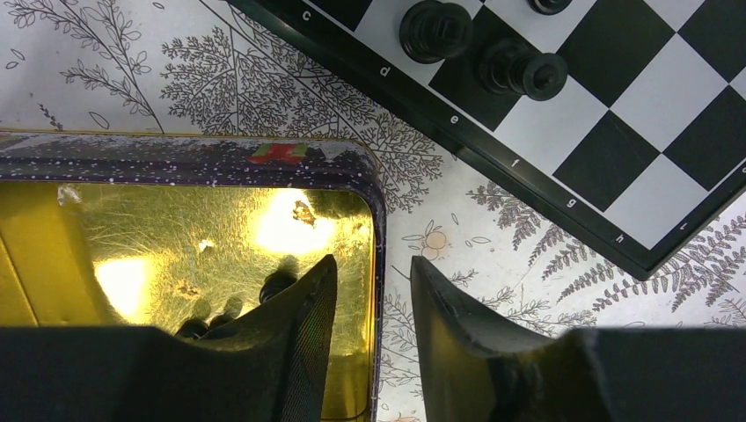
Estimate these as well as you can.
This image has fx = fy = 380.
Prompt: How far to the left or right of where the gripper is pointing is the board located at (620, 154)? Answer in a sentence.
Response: Seen from the wrist camera, the board located at (620, 154) is offset from the fingertips by 3.9 inches to the right.

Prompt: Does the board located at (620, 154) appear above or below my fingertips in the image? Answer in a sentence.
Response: In the image, the board located at (620, 154) is above the fingertips.

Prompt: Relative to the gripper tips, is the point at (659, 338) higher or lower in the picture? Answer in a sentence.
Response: In the picture, the point at (659, 338) appears lower than the gripper tips.

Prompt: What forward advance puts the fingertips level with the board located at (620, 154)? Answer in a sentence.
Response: The fingertips would draw even with the board located at (620, 154) after a forward move of 1.4 inches.

